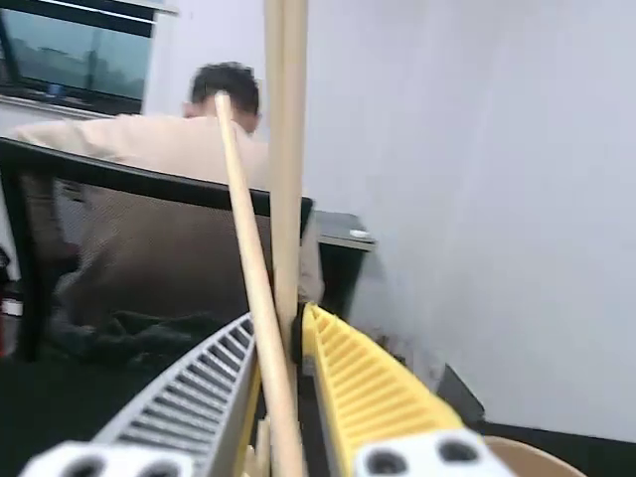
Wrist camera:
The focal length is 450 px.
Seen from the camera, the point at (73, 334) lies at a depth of 28 in.
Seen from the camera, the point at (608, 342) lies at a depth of 41 in.
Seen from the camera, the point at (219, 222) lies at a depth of 26 in.
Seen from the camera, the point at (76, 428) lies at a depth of 16 in.
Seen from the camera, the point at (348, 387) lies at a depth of 4 in.
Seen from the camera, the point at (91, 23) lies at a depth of 99 in.
